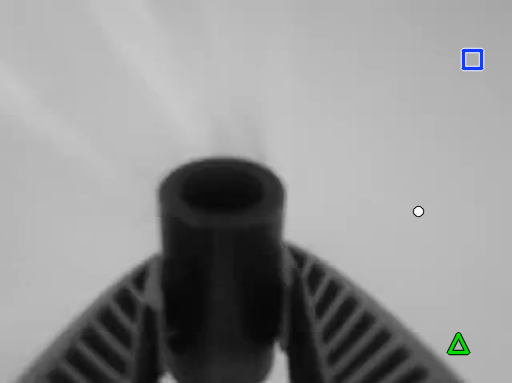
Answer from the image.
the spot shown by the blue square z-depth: 8.9 in
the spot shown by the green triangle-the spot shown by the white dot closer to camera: the spot shown by the green triangle
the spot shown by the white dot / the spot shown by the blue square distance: 4.9 in
